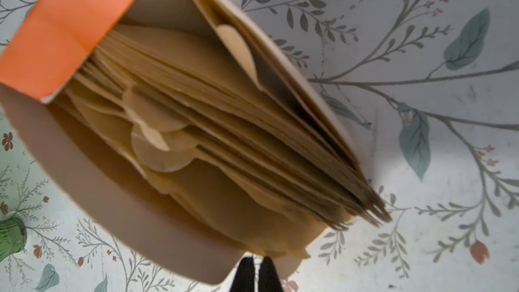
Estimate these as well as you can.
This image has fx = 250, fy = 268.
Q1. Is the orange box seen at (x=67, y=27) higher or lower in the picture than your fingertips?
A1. In the picture, the orange box seen at (x=67, y=27) appears higher than the fingertips.

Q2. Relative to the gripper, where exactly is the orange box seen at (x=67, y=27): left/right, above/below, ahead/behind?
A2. Left: 5 centimetres, up: 8 centimetres, forward: 1 centimetre.

